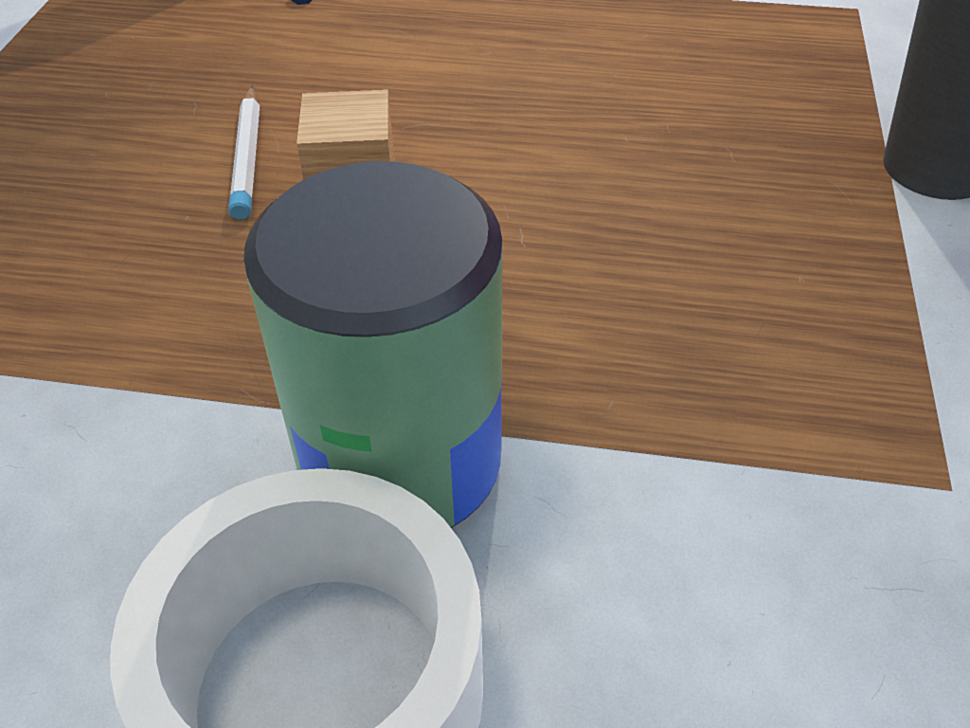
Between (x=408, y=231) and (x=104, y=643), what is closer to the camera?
(x=408, y=231)

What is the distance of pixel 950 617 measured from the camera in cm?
31.3

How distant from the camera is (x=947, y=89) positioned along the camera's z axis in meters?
0.42

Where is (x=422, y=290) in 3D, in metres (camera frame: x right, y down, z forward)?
(-0.017, -0.020, 0.259)

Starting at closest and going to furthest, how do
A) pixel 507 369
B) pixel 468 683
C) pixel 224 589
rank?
pixel 468 683 < pixel 224 589 < pixel 507 369

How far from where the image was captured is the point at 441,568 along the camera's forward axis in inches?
10.74

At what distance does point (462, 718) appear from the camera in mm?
259

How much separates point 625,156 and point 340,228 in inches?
9.53

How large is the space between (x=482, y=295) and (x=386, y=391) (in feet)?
0.13

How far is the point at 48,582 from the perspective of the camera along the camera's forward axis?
0.33 meters

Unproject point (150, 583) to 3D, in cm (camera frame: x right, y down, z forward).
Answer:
(-9.4, 6.1, 27.0)

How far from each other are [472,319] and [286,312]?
50mm

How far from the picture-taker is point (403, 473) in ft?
0.98

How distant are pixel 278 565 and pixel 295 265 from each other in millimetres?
102

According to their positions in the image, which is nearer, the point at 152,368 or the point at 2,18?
the point at 152,368

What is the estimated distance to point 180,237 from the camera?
1.453 ft

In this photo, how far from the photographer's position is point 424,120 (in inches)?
19.83
